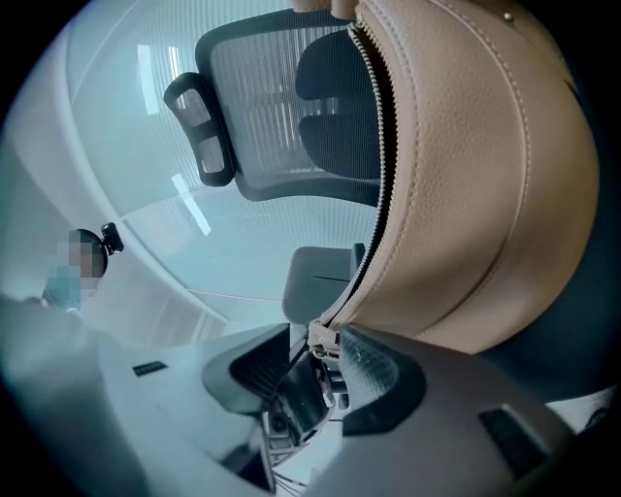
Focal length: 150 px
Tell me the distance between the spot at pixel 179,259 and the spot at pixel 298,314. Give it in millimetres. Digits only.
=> 1296
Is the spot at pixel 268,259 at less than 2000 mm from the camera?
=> Yes
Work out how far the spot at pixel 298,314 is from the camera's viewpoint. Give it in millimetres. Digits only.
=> 380
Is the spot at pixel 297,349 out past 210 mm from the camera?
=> No
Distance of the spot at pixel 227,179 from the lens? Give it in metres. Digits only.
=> 0.409
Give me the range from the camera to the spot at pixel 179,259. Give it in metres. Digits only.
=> 1.027
